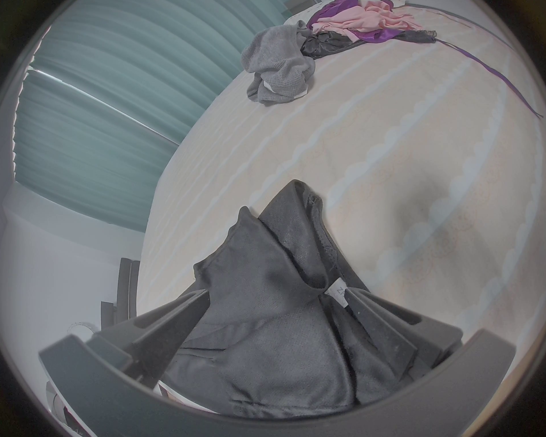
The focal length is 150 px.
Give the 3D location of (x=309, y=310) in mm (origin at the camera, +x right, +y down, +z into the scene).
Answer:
(30, 77, 109)

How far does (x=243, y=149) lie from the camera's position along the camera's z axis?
10.43 inches

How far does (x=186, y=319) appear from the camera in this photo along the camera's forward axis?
6.1 cm

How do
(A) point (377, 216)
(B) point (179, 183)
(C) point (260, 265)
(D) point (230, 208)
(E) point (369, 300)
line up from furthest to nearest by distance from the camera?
1. (B) point (179, 183)
2. (D) point (230, 208)
3. (C) point (260, 265)
4. (A) point (377, 216)
5. (E) point (369, 300)

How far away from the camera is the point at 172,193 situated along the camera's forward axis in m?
0.57

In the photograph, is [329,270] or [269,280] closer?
[329,270]

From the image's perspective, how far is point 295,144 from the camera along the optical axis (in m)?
0.18

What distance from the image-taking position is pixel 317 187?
0.15 metres

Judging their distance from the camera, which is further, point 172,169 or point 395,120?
point 172,169

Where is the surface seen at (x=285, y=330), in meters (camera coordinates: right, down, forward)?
(0.011, 0.104, 0.117)

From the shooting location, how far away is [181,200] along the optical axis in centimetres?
43.7

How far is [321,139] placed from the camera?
0.526ft

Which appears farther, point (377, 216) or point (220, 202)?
point (220, 202)

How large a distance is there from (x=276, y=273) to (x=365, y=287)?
82 mm

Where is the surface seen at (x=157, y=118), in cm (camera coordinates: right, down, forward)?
(-106.5, -91.6, 97.3)

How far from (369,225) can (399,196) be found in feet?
0.12

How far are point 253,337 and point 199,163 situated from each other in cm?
47.7

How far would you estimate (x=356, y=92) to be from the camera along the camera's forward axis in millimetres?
146

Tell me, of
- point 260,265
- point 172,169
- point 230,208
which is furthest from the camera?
point 172,169

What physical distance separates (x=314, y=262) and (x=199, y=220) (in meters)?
0.25

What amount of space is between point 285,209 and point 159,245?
581 mm

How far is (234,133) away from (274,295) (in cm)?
35.4

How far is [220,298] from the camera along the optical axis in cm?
17.4
